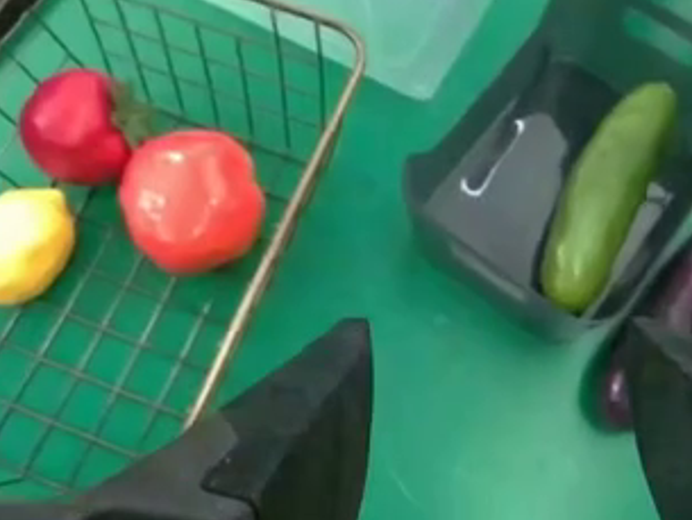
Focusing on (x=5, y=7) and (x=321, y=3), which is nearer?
(x=321, y=3)

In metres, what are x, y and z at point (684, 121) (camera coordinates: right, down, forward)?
(0.221, -0.090, 0.454)

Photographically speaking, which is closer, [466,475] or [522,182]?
[466,475]

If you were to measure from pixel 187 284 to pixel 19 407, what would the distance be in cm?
11.2

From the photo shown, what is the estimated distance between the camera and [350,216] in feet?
1.531

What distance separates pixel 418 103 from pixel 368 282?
5.13 inches

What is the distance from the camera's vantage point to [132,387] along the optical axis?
0.440m

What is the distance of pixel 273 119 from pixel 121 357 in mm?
176

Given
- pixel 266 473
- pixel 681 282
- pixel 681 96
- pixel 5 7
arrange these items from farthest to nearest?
pixel 5 7
pixel 681 96
pixel 681 282
pixel 266 473

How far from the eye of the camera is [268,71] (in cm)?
50.4

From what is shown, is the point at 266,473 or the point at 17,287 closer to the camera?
the point at 266,473

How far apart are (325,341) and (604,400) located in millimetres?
333

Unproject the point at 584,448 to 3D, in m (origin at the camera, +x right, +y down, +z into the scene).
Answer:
(0.136, 0.107, 0.411)

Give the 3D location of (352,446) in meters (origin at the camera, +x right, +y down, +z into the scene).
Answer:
(0.001, 0.023, 0.092)

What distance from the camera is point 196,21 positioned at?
52.6cm

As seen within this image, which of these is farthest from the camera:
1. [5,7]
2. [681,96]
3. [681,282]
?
[5,7]

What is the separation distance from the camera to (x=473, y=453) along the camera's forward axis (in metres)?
0.415

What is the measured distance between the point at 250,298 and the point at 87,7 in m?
0.316

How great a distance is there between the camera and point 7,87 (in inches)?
20.19

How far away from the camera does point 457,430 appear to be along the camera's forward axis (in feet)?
1.377

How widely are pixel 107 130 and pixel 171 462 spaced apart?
1.279ft

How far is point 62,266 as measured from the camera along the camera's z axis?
465 millimetres

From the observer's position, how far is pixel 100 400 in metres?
0.439
